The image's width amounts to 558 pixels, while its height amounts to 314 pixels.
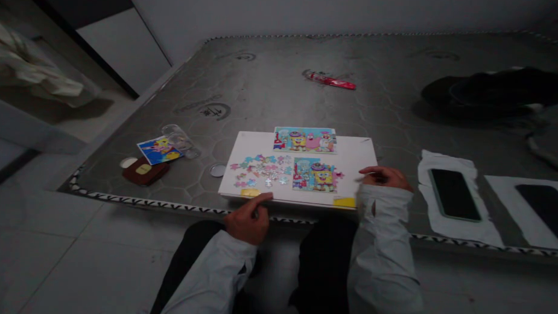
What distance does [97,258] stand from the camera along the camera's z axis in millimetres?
857

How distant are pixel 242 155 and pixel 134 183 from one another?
377 millimetres

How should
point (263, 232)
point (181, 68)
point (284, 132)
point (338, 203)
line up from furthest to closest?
point (181, 68)
point (284, 132)
point (338, 203)
point (263, 232)

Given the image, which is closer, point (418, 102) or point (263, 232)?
point (263, 232)

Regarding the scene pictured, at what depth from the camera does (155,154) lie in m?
0.594

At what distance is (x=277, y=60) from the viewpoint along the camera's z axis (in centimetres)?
96.0

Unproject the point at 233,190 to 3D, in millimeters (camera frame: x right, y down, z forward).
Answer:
(-101, 95, 419)

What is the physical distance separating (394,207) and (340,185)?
113 mm

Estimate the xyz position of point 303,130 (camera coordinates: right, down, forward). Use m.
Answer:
(0.065, -0.097, 0.501)

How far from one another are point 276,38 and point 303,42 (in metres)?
0.193

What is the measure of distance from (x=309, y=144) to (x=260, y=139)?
4.98 inches

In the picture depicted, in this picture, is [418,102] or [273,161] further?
[418,102]

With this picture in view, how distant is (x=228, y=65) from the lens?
93.7cm

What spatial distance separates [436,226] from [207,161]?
0.637 metres

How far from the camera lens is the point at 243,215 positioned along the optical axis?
0.352 metres

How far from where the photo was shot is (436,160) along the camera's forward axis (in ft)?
1.945

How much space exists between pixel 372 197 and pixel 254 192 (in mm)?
222

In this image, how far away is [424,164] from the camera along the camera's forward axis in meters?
0.586

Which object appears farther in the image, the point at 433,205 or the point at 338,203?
the point at 433,205

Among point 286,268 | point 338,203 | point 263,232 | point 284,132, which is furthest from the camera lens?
point 286,268

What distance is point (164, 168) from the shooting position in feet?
1.845

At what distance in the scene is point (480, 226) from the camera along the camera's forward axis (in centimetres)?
50.8

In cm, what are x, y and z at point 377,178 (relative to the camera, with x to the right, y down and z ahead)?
(18.8, 5.2, 38.6)
